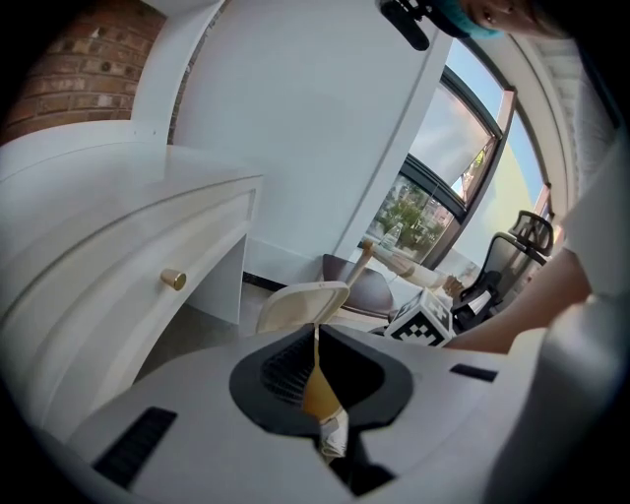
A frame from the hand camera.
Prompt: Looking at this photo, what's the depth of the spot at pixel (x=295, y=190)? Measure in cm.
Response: 66.4

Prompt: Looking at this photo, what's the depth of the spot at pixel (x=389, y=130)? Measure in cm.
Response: 51.8

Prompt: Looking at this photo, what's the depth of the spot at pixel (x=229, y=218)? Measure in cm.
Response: 24.6

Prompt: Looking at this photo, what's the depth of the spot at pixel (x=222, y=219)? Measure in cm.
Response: 22.3

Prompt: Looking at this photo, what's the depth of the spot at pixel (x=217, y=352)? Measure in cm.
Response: 5.9

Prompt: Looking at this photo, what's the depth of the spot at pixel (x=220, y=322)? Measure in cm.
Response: 65.6

